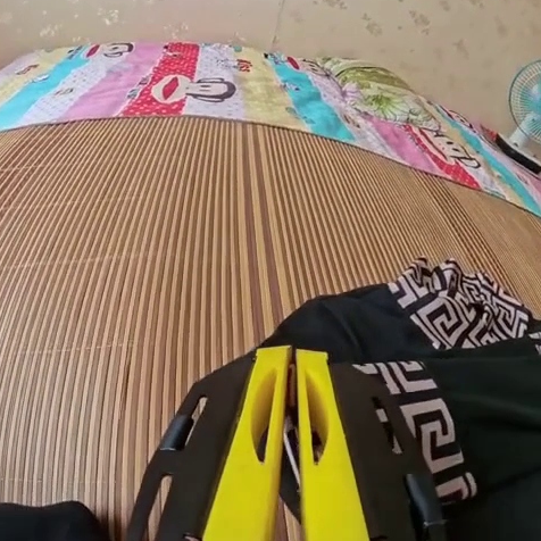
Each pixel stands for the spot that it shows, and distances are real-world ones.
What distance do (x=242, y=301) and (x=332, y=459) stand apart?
0.636ft

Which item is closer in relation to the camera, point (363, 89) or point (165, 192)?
point (165, 192)

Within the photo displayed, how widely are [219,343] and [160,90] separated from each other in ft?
1.937

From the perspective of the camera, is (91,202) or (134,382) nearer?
(134,382)

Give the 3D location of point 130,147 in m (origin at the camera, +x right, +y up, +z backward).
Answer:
(-0.188, 0.175, -0.412)

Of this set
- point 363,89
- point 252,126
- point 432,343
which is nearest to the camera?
point 432,343

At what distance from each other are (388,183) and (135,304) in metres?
0.413

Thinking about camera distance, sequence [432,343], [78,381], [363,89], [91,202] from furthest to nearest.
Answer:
[363,89] → [91,202] → [432,343] → [78,381]

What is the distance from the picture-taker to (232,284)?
0.270m

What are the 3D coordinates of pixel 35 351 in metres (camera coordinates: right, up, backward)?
(-0.170, -0.047, -0.192)

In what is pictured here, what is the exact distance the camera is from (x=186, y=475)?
0.066m

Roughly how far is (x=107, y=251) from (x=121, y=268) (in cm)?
2.7

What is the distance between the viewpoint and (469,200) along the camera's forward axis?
0.557 meters

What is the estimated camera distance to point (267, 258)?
301mm

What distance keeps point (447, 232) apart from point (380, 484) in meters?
0.457

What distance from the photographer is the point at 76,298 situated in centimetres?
23.1

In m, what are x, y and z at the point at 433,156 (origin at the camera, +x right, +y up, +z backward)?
(0.372, 0.287, -0.696)

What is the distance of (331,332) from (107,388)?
0.162 m

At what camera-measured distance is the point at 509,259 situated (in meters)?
0.447

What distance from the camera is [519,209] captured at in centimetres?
63.6

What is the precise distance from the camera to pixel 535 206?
28.03 inches

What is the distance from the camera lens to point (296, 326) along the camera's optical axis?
0.762 ft

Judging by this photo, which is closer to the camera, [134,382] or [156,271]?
[134,382]
